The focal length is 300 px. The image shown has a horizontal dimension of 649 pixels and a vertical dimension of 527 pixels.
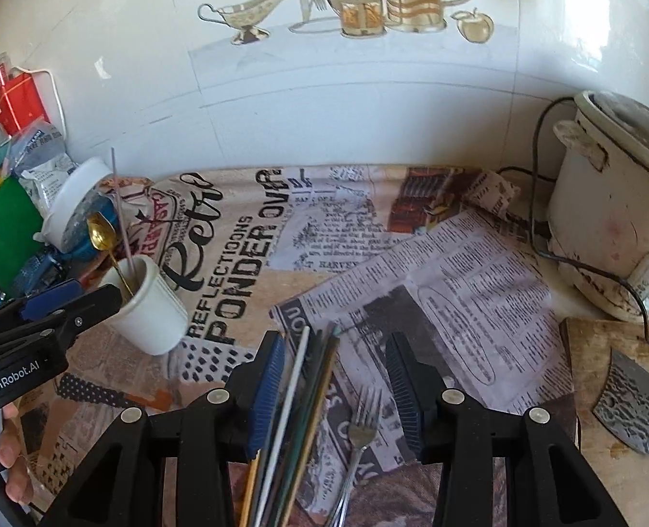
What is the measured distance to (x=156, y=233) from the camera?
47.4 cm

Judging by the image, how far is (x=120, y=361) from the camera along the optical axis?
12.21 inches

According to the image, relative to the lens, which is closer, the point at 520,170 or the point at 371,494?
the point at 371,494

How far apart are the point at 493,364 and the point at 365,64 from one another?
14.76 inches

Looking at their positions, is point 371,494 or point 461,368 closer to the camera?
point 371,494

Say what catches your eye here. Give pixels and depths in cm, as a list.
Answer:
- fork (355,455): 21.9 cm
- cup (148,306): 26.5 cm
- printed cloth (461,287): 31.4 cm
- gold spoon (100,234): 27.6 cm

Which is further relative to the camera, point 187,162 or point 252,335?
point 187,162

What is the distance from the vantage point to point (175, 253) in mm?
426

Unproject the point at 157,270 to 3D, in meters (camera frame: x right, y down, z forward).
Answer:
(-0.180, 0.007, 0.285)

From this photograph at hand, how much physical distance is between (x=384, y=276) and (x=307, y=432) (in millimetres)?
192

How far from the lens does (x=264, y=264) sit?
382 mm

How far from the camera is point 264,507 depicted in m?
0.19

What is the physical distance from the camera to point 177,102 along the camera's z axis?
37.7 cm

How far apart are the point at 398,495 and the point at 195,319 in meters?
0.30

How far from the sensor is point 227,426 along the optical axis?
0.07 metres

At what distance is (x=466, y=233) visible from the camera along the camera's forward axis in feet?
1.21

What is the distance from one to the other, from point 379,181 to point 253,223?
7.70 inches

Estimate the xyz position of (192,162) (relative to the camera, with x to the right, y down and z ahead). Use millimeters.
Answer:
(-231, -177, 464)
